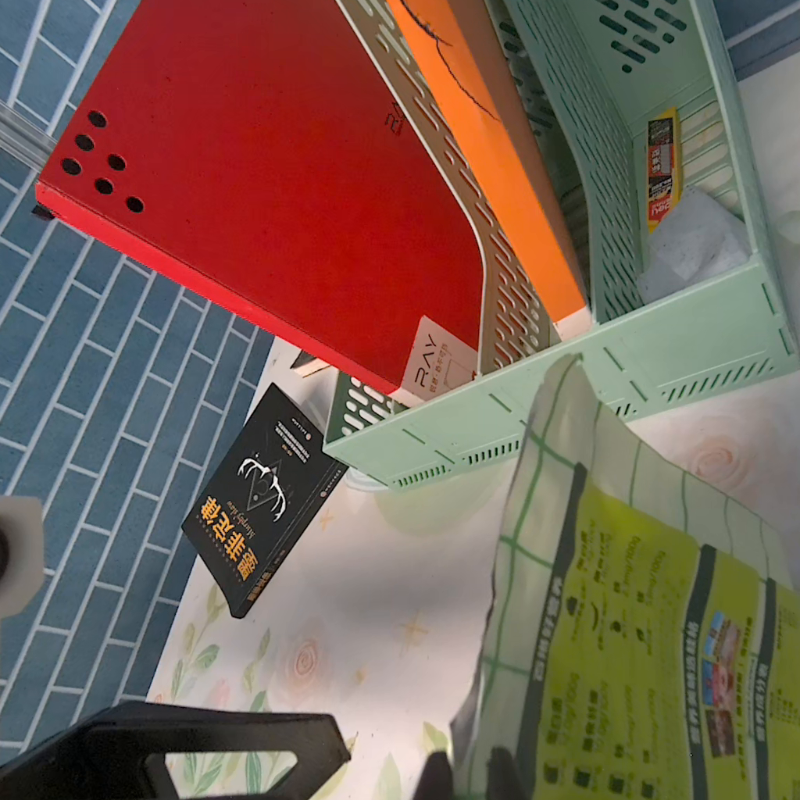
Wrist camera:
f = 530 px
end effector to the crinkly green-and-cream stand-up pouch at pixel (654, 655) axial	4.1 centimeters.
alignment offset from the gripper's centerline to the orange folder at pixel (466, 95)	Right: 0.2 centimeters and up: 11.7 centimeters.
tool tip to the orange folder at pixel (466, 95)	21.4 centimeters.
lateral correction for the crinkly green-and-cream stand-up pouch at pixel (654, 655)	Right: 5.1 centimeters.
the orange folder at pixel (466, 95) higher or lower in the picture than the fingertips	Higher.
